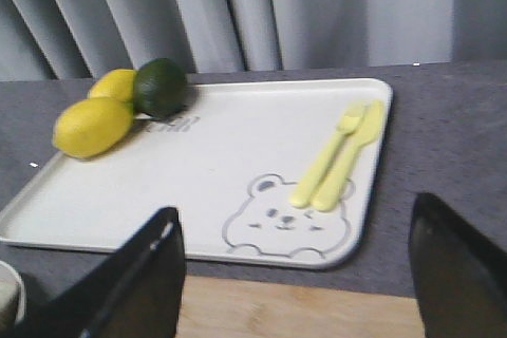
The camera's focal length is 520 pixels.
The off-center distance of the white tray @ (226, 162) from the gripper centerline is 0.07 m left.
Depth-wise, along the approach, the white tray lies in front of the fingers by 0.39 m.
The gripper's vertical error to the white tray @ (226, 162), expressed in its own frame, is 0.19 m down.
